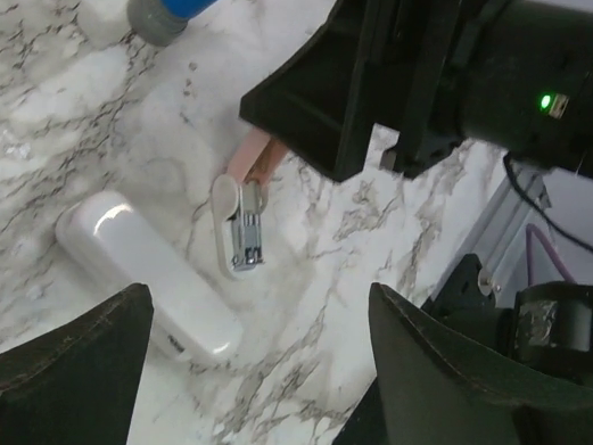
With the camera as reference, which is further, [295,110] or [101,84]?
[101,84]

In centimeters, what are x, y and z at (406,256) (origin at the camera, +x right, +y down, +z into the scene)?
(9.9, 3.1, 44.8)

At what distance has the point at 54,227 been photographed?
242 mm

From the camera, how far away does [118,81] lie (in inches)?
10.80

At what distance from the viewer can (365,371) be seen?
39.2cm

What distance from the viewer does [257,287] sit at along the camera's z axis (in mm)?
327

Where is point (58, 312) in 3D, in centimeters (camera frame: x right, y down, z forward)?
(-11.8, 4.4, 23.8)

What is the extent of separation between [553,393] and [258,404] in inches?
10.71

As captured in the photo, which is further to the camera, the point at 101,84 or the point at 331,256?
the point at 331,256

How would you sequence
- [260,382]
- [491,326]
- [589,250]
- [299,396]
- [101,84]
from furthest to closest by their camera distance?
[589,250] > [491,326] > [299,396] > [260,382] > [101,84]

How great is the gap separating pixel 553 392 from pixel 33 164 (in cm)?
24.2

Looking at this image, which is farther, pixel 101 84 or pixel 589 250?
pixel 589 250

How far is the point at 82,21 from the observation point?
264mm

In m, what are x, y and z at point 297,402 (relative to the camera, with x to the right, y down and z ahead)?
(0.001, 0.125, 0.339)

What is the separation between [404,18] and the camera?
0.600 feet

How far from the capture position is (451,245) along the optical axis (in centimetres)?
50.2

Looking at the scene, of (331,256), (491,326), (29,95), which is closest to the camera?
(29,95)

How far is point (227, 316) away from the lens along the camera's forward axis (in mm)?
269

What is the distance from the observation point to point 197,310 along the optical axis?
256 millimetres

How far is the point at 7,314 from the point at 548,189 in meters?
0.65

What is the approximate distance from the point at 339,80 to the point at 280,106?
3.7 centimetres

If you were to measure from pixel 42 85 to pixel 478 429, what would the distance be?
0.834 feet

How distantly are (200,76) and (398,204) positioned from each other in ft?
0.71
